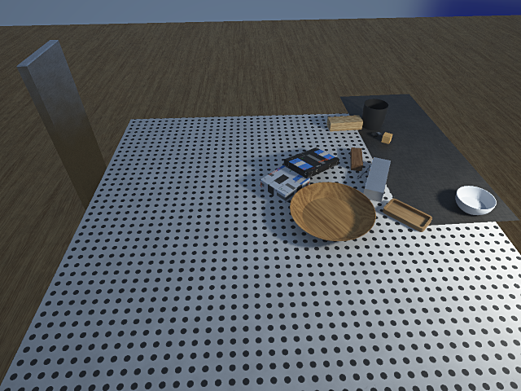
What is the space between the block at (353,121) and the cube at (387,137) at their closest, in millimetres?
79
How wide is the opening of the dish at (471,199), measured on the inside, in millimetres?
84
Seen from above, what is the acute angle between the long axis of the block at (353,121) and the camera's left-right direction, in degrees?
6
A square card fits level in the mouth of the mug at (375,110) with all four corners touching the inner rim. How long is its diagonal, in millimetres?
73
